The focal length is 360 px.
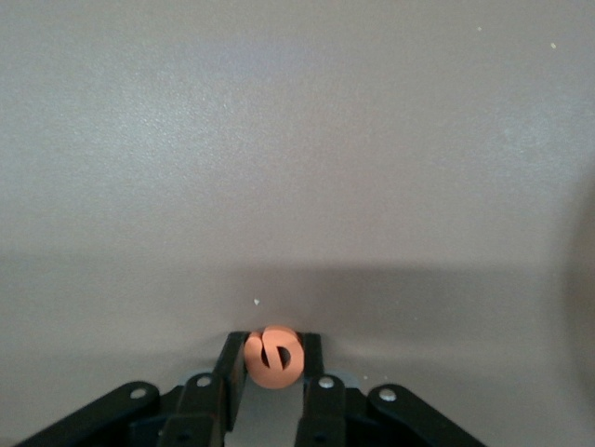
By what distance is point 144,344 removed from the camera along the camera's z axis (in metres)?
0.16

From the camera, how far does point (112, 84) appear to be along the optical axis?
0.499ft

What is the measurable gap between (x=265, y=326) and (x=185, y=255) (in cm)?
4.7

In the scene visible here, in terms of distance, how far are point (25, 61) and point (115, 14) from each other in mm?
43

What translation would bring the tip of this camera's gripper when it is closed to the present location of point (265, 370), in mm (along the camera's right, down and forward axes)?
(-4, 2, -12)

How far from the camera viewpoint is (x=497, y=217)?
6.25 inches

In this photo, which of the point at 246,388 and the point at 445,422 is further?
the point at 246,388

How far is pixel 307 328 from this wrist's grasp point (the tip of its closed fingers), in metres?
0.02

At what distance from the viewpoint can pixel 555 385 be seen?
0.16 metres

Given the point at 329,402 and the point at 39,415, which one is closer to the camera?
the point at 329,402

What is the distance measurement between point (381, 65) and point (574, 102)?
0.286 ft

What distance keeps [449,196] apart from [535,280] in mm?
55

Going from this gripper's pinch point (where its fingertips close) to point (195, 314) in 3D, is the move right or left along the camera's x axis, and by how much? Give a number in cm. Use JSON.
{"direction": "left", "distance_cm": 3.5}

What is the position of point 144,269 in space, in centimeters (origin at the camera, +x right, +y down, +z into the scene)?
(-6.7, 1.9, 15.5)

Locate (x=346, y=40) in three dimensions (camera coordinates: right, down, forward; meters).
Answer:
(0.020, -0.079, 0.154)

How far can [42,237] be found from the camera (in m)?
0.15

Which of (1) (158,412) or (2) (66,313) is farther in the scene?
(2) (66,313)

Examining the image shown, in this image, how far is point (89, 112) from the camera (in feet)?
0.50

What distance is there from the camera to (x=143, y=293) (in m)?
0.16

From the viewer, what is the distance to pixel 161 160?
15.4 cm

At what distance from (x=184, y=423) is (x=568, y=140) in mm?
186

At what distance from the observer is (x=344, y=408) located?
105mm

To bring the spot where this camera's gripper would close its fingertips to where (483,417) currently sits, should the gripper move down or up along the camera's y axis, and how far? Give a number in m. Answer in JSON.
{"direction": "down", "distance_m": 0.028}

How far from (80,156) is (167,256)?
2.23 inches

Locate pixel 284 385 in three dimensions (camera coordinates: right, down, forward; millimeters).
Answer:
(-6, 68, 152)
